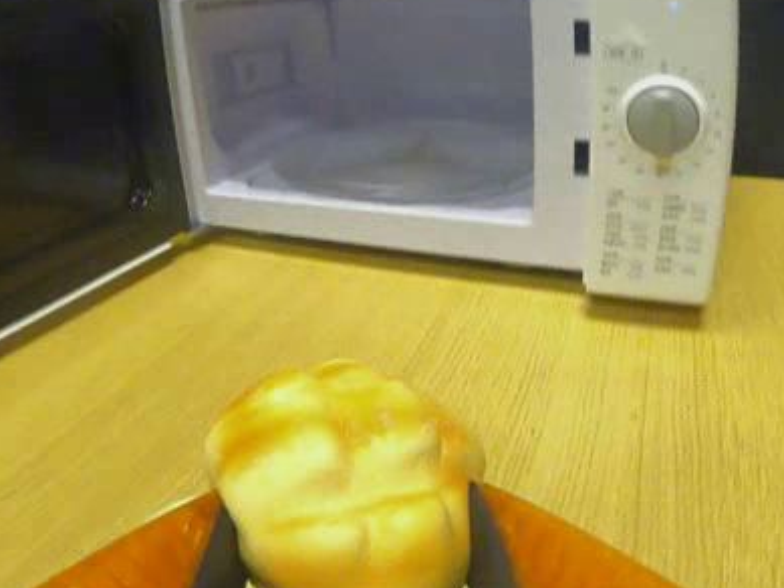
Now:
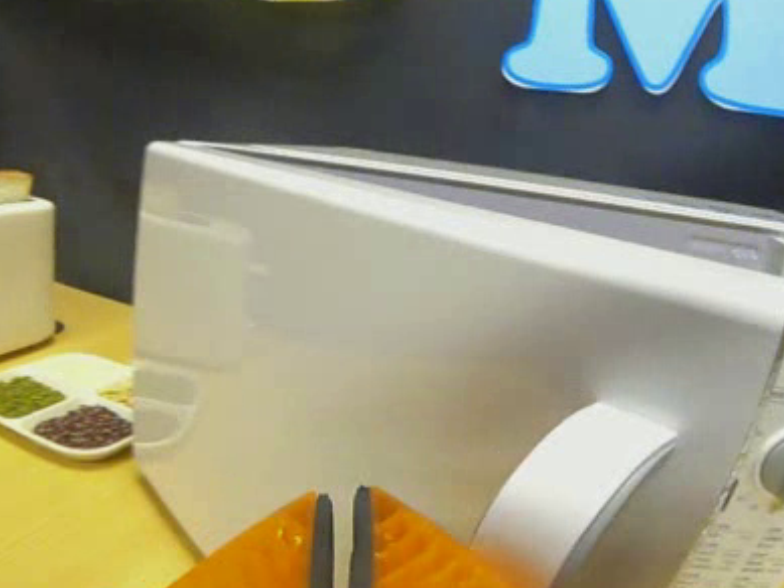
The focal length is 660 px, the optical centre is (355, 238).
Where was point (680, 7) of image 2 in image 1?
out of view
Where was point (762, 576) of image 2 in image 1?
[684, 257]
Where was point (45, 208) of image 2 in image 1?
hidden
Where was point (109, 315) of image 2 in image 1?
hidden
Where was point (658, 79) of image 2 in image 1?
out of view
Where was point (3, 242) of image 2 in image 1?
hidden
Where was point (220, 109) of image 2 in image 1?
out of view
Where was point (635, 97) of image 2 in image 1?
out of view
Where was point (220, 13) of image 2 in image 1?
out of view
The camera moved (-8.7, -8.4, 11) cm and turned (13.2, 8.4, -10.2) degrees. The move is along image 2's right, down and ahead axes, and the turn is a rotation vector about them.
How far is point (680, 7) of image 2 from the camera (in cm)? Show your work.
In image 1: out of view, so can't triangulate
Estimated depth ≈ 55.4 cm
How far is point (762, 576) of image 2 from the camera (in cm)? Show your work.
In image 1: (684, 257)
Lens distortion: too large to triangulate
Estimated depth ≈ 25.1 cm
